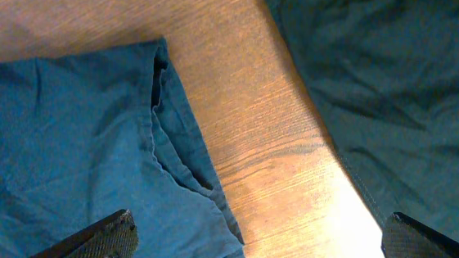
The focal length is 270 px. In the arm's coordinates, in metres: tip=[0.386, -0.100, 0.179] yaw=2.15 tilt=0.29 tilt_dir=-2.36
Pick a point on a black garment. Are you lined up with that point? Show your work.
Black garment: at (406, 47)
Where the gripper would land: (271, 135)
Offset right in the picture ≈ 0.125 m
Offset up in the picture ≈ 0.088 m
Picture right, in the arm's axes = (cos(yaw), sin(yaw)) = (cos(2.15), sin(2.15)) = (-0.547, 0.837)
Picture up, in the arm's axes = (-sin(yaw), cos(yaw)) = (-0.837, -0.547)
Move = offset right × picture right + offset up × picture up = 0.125 × (-0.547, 0.837) + 0.088 × (-0.837, -0.547) = (-0.142, 0.056) m
New position = tip + move = (0.386, -0.100) + (-0.142, 0.056) = (0.244, -0.044) m
Distance to move = √((-0.142)² + 0.056²) = 0.153 m
Lined up (within 0.02 m)? 0.153 ≥ 0.02, so no
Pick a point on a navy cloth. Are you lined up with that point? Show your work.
Navy cloth: at (104, 151)
Where the gripper would land: (271, 135)
Offset right in the picture ≈ -0.169 m
Offset up in the picture ≈ -0.015 m
Picture right, in the arm's axes = (cos(yaw), sin(yaw)) = (cos(2.15), sin(2.15)) = (-0.547, 0.837)
Picture up, in the arm's axes = (-sin(yaw), cos(yaw)) = (-0.837, -0.547)
Move = offset right × picture right + offset up × picture up = -0.169 × (-0.547, 0.837) + (-0.015) × (-0.837, -0.547) = (0.105, -0.133) m
New position = tip + move = (0.386, -0.100) + (0.105, -0.133) = (0.491, -0.233) m
Distance to move = √(0.105² + (-0.133)²) = 0.169 m
Lined up (within 0.02 m)? 0.169 ≥ 0.02, so no
